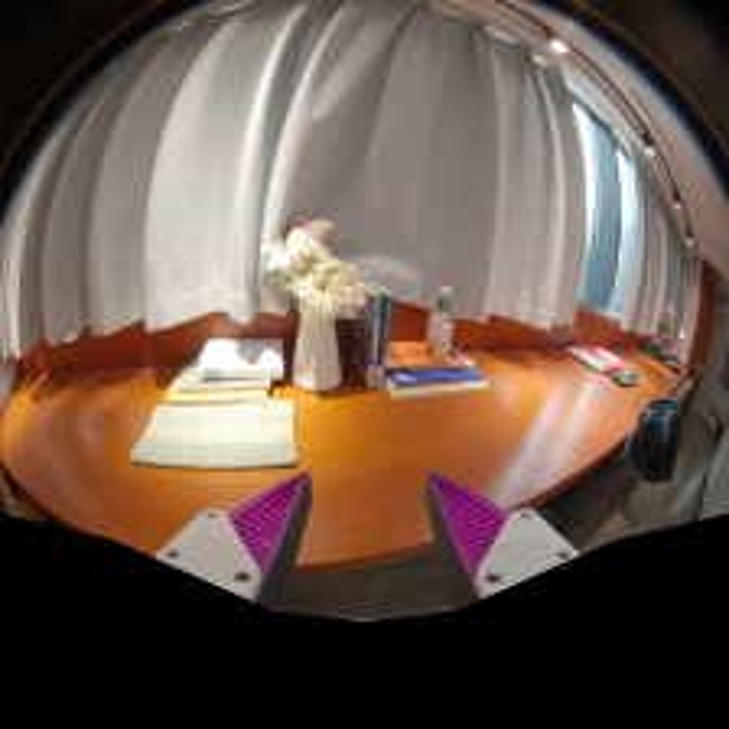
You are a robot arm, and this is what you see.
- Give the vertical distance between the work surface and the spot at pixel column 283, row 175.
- 50.6 cm
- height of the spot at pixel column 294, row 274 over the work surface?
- 28.9 cm
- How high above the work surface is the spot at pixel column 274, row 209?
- 42.8 cm
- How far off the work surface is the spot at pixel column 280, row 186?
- 48.0 cm
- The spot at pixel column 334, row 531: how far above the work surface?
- 0.0 cm
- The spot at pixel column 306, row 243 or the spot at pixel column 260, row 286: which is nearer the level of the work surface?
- the spot at pixel column 260, row 286
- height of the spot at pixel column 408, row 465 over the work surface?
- 0.0 cm
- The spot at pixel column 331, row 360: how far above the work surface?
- 7.4 cm
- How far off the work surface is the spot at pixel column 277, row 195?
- 46.1 cm
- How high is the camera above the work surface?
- 38.1 cm
